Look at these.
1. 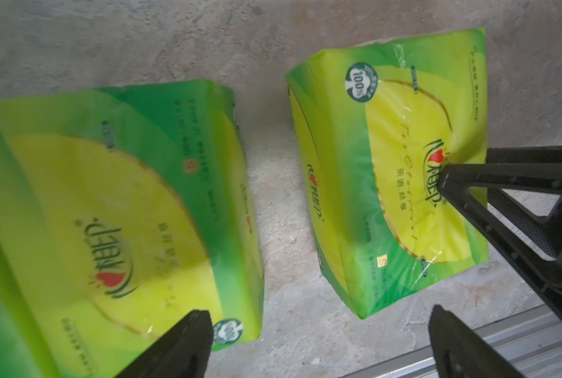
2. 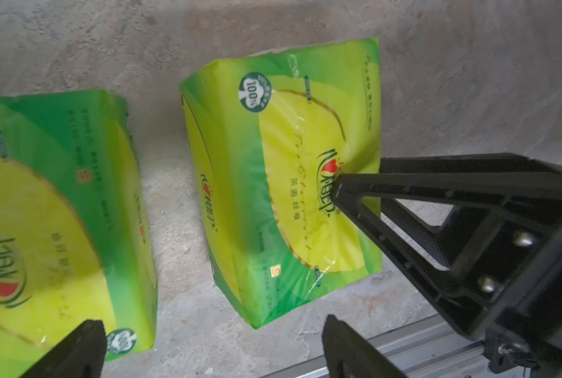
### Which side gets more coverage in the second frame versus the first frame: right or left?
right

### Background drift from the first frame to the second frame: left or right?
left

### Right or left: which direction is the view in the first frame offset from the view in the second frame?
left

